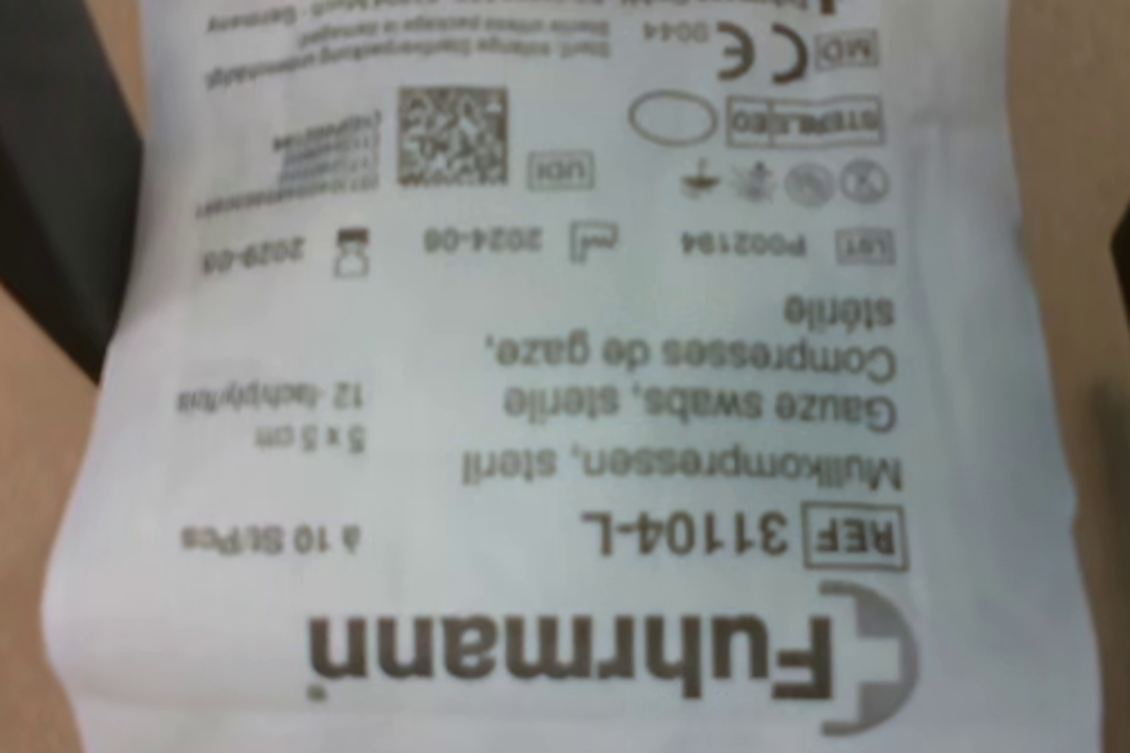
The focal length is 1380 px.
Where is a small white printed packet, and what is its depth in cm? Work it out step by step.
Pixel: (591, 434)
Opposite edges: (107, 361), (1048, 381)
Size in pixels = √((1048 - 107)² + (381 - 361)²) = 941 px
Actual size ≈ 7.1 cm
Distance from the camera = focal length × actual size / size in pixels = 1380 × 7.1 / 941 = 10.4 cm
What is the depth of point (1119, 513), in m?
0.13
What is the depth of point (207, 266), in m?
0.10
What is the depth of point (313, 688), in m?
0.09
